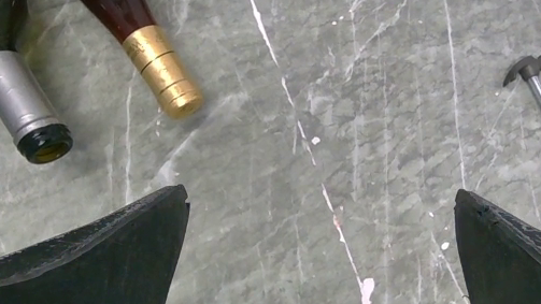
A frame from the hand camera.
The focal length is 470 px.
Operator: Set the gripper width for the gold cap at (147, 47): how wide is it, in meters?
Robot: 0.026 meters
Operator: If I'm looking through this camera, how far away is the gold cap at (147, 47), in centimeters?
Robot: 31.8 centimeters
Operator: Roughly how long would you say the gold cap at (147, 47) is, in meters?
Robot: 0.068 meters
